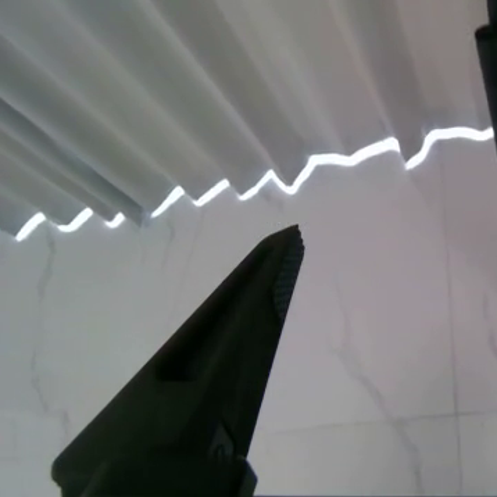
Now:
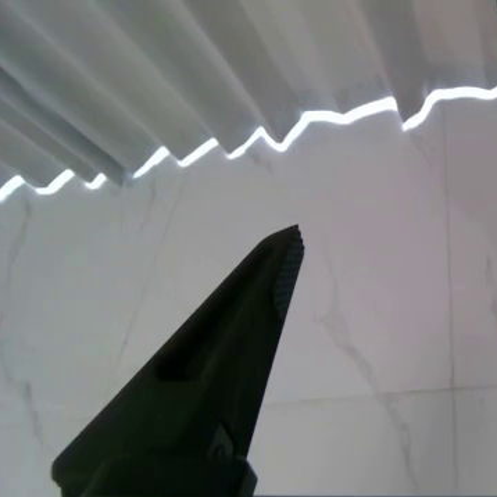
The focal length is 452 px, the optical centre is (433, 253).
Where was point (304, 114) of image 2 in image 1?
[311, 157]
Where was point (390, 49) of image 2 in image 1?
[391, 100]
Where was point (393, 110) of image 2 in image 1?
[395, 150]
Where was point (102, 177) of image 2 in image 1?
[121, 216]
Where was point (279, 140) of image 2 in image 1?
[289, 183]
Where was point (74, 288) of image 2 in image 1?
[100, 322]
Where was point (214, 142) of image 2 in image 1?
[226, 183]
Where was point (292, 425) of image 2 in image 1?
[312, 449]
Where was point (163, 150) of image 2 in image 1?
[178, 190]
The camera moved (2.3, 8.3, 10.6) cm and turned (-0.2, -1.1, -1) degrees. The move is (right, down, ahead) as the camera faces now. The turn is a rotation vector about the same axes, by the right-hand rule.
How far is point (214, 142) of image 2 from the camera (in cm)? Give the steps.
In image 1: (226, 183)
Lens distortion: small
Without the rotation = (226, 183) rotated by (0.2, 1.1, 1) degrees = (238, 178)
Parallax in y = 178 - 142 = 36 px
Pixels from centre = 178 - 253 = -75 px
Depth = (focal length · move down - pixels from centre · move ahead) / parallax = (452 · 8.3 - (-75) · 10.6) / 36 = (3751.6 - (-795)) / 36 = 4546.6 / 36 = 126.3 cm
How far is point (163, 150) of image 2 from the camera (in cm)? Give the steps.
In image 1: (178, 190)
Lens distortion: small
Without the rotation = (178, 190) rotated by (0.2, 1.1, 1) degrees = (190, 185)
Parallax in y = 185 - 150 = 35 px
Pixels from centre = 185 - 253 = -68 px
Depth = (focal length · move down - pixels from centre · move ahead) / parallax = (452 · 8.3 - (-68) · 10.6) / 35 = (3751.6 - (-720.8)) / 35 = 4472.4 / 35 = 127.8 cm
